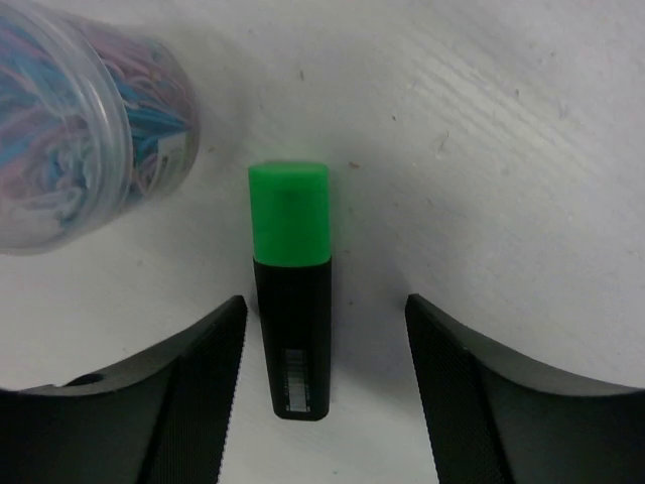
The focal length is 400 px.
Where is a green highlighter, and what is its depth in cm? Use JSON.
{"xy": [289, 191], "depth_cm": 12.5}
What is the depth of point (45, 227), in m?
0.102
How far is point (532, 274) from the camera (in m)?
0.143
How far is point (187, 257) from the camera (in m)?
0.155
